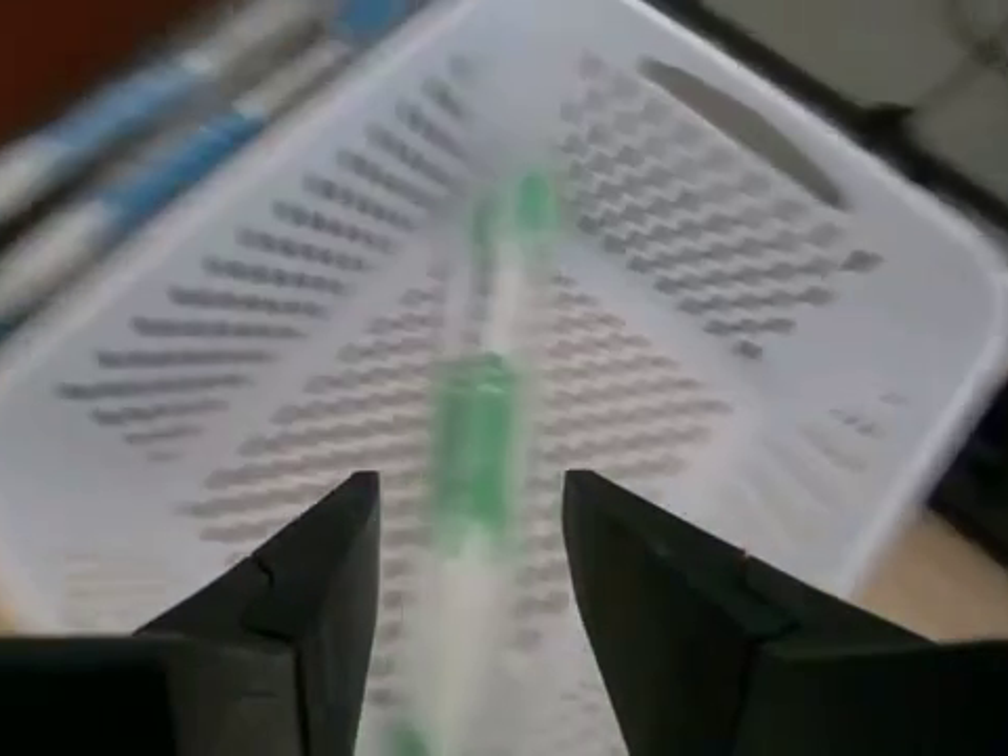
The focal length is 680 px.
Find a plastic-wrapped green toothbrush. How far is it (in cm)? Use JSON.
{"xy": [477, 465], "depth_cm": 21.7}
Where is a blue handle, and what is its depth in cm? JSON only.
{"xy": [141, 196], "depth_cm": 20.0}
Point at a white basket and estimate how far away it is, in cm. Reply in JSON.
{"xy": [786, 326], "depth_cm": 19.0}
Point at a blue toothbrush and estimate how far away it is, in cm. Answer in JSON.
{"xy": [11, 179], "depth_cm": 21.7}
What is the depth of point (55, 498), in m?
0.161
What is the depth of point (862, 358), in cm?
17.3
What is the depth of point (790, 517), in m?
0.171
